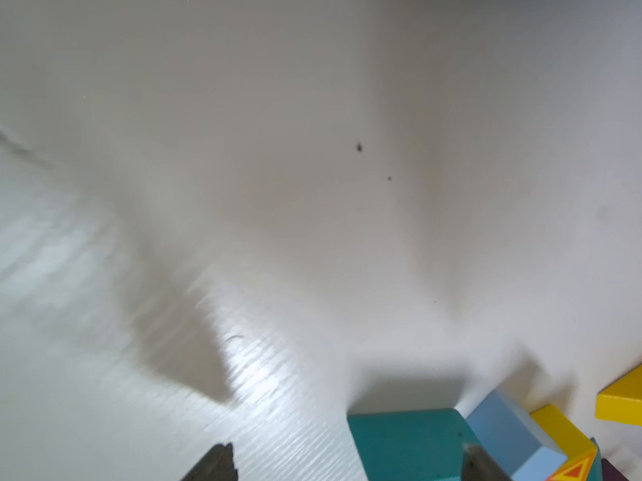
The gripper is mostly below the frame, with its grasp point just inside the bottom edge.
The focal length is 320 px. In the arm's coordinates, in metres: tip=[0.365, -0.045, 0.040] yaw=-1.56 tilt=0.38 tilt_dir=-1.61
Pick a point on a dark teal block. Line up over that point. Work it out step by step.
Dark teal block: at (410, 445)
Where the gripper would land: (321, 394)
Error right in the image ≈ 0.031 m
Error up in the image ≈ -0.021 m
Image right, in the arm's axes = (cos(yaw), sin(yaw)) = (cos(-1.56), sin(-1.56)) = (0.011, -1.000)
Image up, in the arm's axes = (-sin(yaw), cos(yaw)) = (1.000, 0.011)
Move = error right * image right + error up * image up = 0.031 * (0.011, -1.000) + (-0.021) * (1.000, 0.011) = (-0.021, -0.031) m
Goal = tip + move = (0.365, -0.045) + (-0.021, -0.031) = (0.344, -0.076) m
Distance to move = sqrt((-0.021)^2 + (-0.031)^2) = 0.037 m
Lined up already (within 0.02 m)? 0.037 >= 0.02, so no
